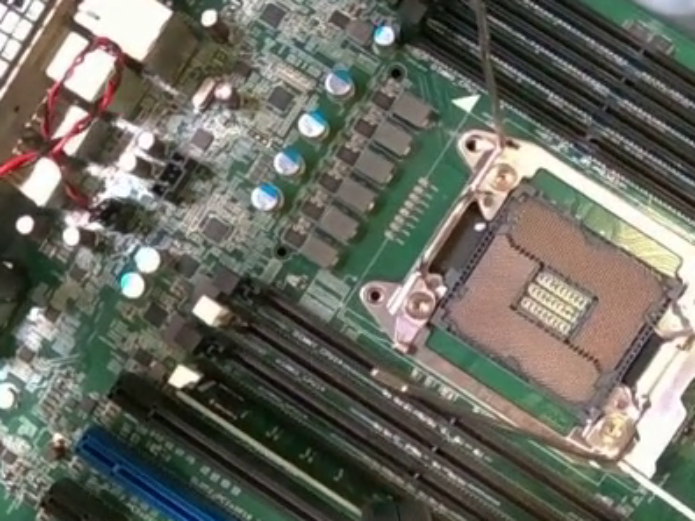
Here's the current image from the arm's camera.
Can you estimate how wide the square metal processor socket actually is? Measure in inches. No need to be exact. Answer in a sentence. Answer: My estimate is 2 inches.
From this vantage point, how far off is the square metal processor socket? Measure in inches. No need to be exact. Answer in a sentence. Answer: The square metal processor socket sits about 8 inches away.
